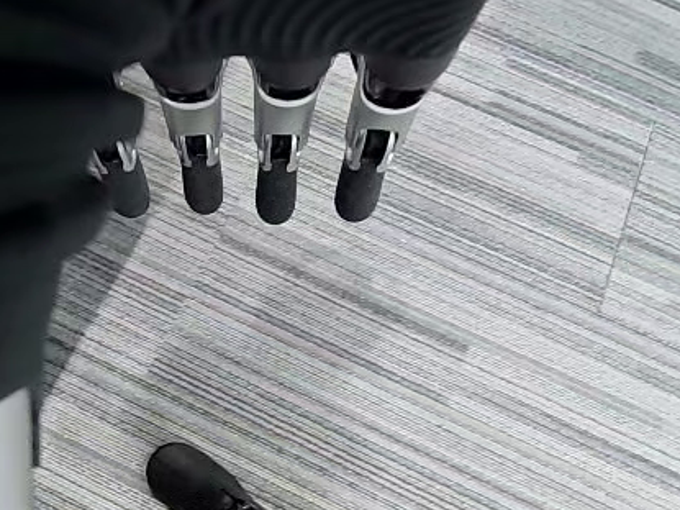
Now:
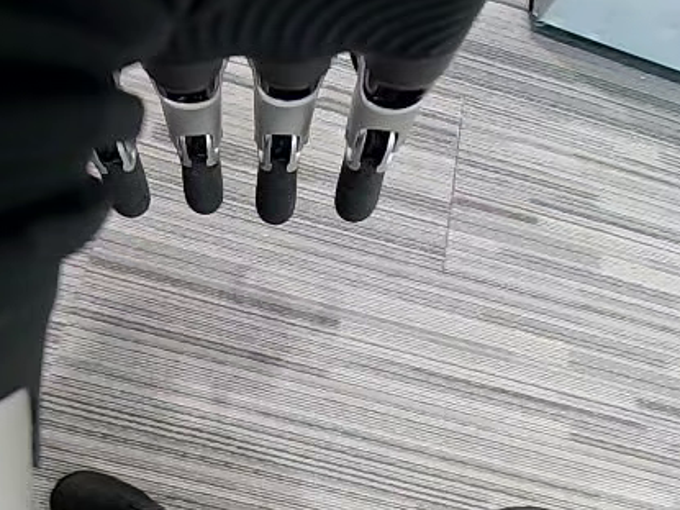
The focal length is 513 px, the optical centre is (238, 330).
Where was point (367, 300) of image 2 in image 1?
[504, 330]
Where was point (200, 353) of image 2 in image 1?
[313, 351]
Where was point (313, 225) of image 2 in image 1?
[458, 238]
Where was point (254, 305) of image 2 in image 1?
[378, 313]
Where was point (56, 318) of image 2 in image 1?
[176, 290]
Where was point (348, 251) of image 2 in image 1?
[492, 273]
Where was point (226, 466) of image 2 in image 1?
[321, 472]
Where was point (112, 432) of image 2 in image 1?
[213, 411]
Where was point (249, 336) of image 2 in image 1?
[367, 344]
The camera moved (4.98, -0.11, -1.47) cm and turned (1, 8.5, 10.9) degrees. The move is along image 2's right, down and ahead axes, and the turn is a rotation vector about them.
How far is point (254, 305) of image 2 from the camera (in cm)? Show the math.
In image 1: (378, 313)
Lens distortion: small
With the camera's turn undone = (378, 313) rotated by (-1, -8.5, -10.9) degrees = (295, 304)
Disparity in x = 295 - 254 = 41 px
Pixels from centre = 295 - 238 = 57 px
Depth = (focal length * move right - pixels from centre * move ahead) / disparity = (513 * 4.98 - 57 * (-1.47)) / 41 = (2554.74 - (-83.79)) / 41 = 2638.53 / 41 = 64.4 cm
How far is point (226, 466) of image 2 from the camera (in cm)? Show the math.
In image 1: (321, 472)
Lens distortion: small
With the camera's turn undone = (321, 472) rotated by (-1, -8.5, -10.9) degrees = (271, 468)
Disparity in x = 271 - 226 = 45 px
Pixels from centre = 271 - 238 = 33 px
Depth = (focal length * move right - pixels from centre * move ahead) / disparity = (513 * 4.98 - 33 * (-1.47)) / 45 = (2554.74 - (-48.51)) / 45 = 2603.25 / 45 = 57.9 cm
